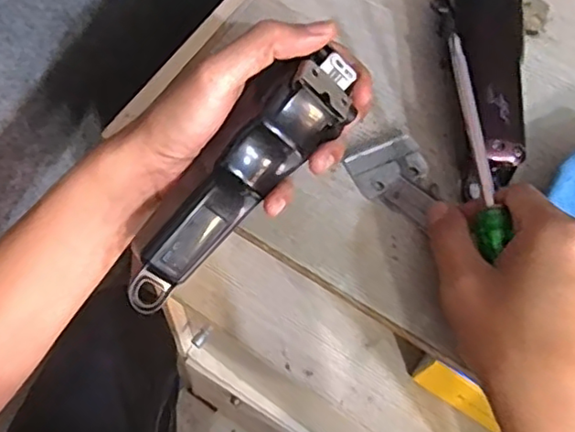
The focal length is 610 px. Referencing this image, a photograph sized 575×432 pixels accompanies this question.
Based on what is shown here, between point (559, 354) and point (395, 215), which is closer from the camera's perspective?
point (559, 354)

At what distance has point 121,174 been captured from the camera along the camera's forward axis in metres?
0.336

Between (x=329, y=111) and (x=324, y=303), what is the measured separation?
13.16 inches

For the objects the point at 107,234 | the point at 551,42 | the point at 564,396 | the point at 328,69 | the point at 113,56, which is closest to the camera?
the point at 564,396

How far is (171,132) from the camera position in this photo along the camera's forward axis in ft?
1.048

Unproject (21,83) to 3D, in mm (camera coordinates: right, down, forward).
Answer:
(-224, -112, 487)

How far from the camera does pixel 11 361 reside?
0.363 metres

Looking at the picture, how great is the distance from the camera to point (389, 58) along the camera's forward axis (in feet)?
1.437

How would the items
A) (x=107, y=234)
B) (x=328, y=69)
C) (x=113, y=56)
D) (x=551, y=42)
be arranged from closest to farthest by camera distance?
1. (x=328, y=69)
2. (x=107, y=234)
3. (x=551, y=42)
4. (x=113, y=56)

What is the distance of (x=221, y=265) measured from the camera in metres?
0.670

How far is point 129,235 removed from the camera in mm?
366

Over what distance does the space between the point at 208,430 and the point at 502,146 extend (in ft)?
3.128

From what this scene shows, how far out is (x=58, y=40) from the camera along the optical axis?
500 millimetres

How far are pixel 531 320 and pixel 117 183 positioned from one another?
0.221 metres

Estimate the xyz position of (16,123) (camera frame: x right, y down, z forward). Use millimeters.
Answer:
(-236, -81, 504)

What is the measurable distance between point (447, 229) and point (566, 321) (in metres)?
0.084

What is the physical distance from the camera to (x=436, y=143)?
406 mm

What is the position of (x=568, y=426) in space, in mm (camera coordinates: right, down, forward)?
(115, 87, 269)

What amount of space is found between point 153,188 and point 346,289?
0.128m

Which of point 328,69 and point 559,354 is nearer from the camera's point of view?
point 559,354

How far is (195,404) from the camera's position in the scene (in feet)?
3.853

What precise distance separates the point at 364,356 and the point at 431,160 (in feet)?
0.941

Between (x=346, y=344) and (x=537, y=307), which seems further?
(x=346, y=344)
